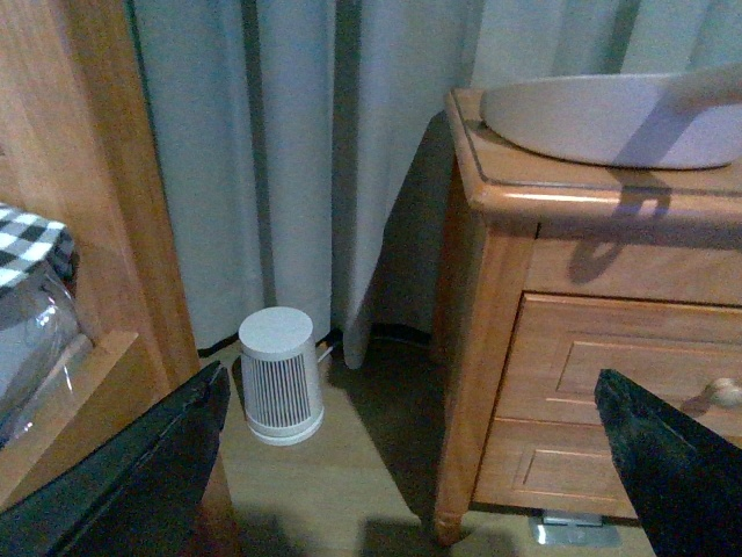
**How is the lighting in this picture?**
Rather dim, with distinct shadows

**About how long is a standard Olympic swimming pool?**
An Olympic swimming pool is 50 metres long.

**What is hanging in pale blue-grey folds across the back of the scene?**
A curtain

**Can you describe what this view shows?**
A white cylinder with vertical slats stands on the floor in a gap between a wooden post and a wooden cabinet with drawers. A large pale basin-like object rests on top of the cabinet, and a long curtain hangs behind. Part of a checked cloth and some clear plastic show at the left, and dark gripper fingers reach in from the lower corners.

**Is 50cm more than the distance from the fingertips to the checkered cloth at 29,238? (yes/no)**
Yes.

